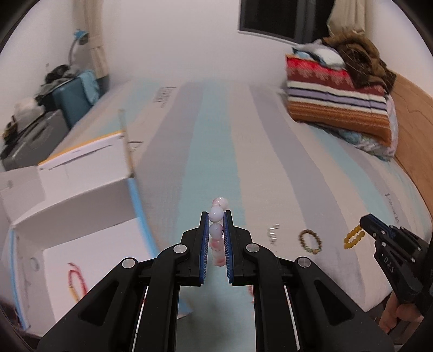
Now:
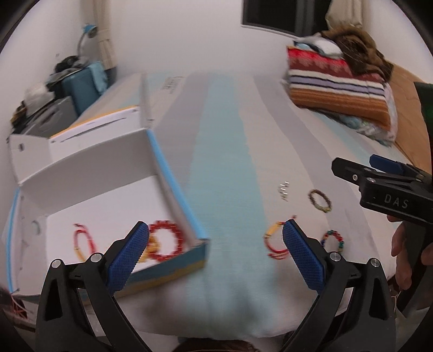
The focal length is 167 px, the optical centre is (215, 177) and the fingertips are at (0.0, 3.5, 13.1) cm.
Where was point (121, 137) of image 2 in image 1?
[104, 186]
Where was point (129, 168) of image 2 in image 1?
[115, 211]
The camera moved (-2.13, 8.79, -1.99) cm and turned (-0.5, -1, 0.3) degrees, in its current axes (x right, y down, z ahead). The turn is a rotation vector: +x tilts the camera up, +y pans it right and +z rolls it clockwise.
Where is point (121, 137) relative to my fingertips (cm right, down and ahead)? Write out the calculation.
Match in image 1: (104, 186)
Lens distortion: too large to triangulate
Depth ~ 26.1 cm
Right of the camera ~ -17.0 cm
Down from the camera ~ -7.3 cm
Offset = (right, down, depth) - fingertips = (-17.0, -7.3, 26.1) - (0.0, 3.5, 13.1) = (-17.0, -10.8, 13.0) cm
Between the fingers? no
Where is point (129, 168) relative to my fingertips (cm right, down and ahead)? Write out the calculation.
Match in image 1: (115, 211)
Lens distortion: too large to triangulate
Depth ~ 31.1 cm
Right of the camera ~ -17.7 cm
Down from the camera ~ -2.0 cm
Offset = (right, down, depth) - fingertips = (-17.7, -2.0, 31.1) - (0.0, 3.5, 13.1) = (-17.7, -5.5, 18.0) cm
Between the fingers? no
